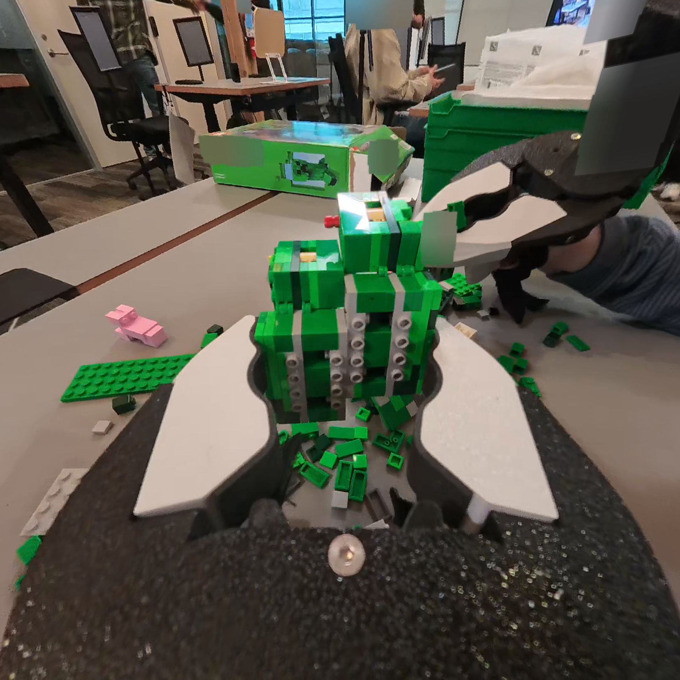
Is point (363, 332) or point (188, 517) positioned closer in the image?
point (188, 517)

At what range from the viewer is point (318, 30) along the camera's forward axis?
4.72m

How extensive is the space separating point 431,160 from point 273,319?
0.46 meters

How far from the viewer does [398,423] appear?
7.57 inches

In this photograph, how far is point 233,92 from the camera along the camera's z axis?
191.1cm

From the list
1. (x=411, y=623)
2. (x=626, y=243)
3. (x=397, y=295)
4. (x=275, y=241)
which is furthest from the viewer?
(x=275, y=241)

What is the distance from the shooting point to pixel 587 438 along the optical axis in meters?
0.19

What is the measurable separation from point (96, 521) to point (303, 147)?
0.54 metres

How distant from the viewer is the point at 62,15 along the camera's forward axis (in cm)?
271.6

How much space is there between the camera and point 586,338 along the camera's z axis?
25.7 cm

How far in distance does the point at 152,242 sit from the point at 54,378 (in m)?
0.23

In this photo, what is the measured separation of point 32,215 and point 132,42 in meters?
1.84

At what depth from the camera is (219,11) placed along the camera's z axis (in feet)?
9.42

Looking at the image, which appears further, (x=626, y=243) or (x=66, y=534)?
(x=626, y=243)

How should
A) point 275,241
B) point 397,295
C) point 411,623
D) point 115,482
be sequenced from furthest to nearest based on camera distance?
point 275,241, point 397,295, point 115,482, point 411,623

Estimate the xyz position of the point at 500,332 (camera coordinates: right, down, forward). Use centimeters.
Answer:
(13.9, -0.7, 26.4)

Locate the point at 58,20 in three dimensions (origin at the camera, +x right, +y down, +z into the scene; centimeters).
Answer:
(-243.0, -276.6, 271.4)

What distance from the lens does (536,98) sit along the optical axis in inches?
14.28

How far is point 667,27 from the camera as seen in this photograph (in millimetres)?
138

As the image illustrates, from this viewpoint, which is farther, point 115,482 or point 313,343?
point 313,343

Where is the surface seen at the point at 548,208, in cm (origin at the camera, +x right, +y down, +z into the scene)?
(13.5, -8.5, 19.8)

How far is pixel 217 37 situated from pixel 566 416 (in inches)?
224.76

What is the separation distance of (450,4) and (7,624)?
23.614ft
